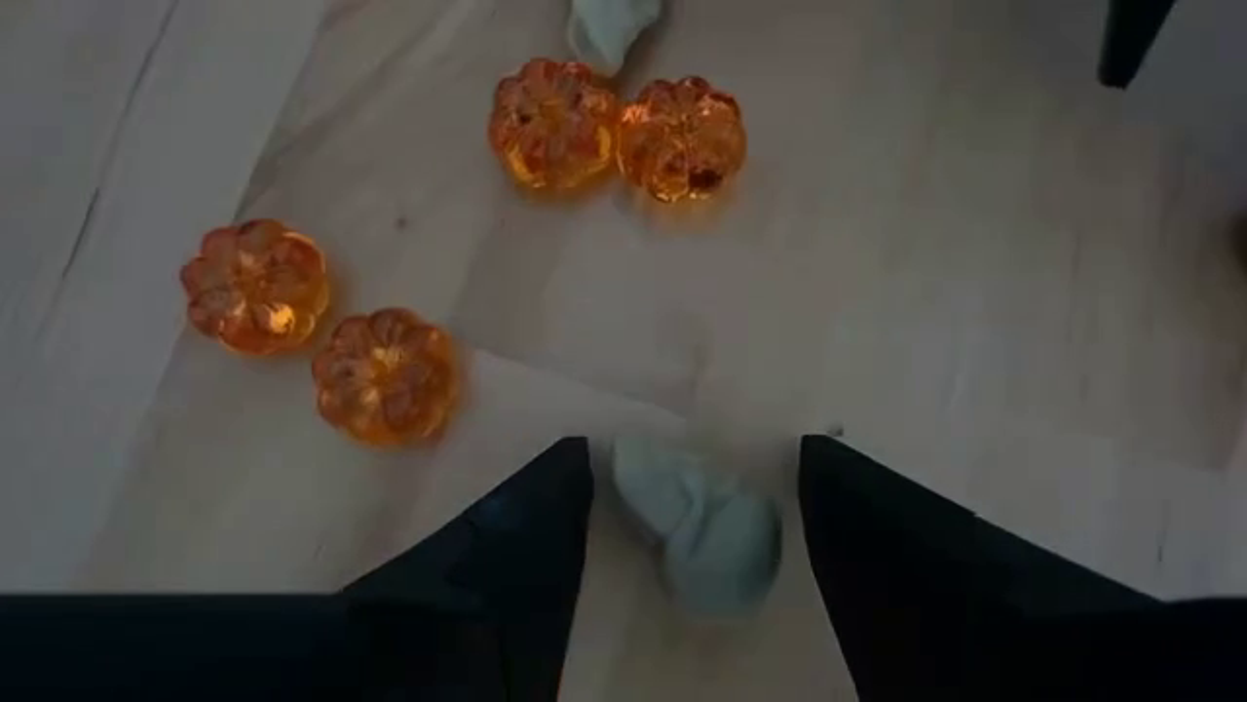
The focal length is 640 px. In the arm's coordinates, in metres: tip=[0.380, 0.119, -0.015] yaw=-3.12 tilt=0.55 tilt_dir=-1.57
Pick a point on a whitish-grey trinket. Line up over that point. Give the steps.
Whitish-grey trinket: pixel (696, 521)
Going straight down, the gripper lands at: (692, 460)
Gap right in the picture ≈ -0.001 m
Gap up in the picture ≈ -0.009 m
Picture right, in the arm's axes = (cos(yaw), sin(yaw)) = (cos(-3.12), sin(-3.12)) = (-1.000, -0.022)
Picture up, in the arm's axes = (-sin(yaw), cos(yaw)) = (0.022, -1.000)
Move = gap right × picture right + gap up × picture up = -0.001 × (-1.000, -0.022) + (-0.009) × (0.022, -1.000) = (0.001, 0.009) m
Target = tip + move = (0.380, 0.119) + (0.001, 0.009) = (0.381, 0.128) m
Distance to move = √(0.001² + 0.009²) = 0.009 m
Lined up already (within 0.02 m)? 0.009 < 0.02, so yes
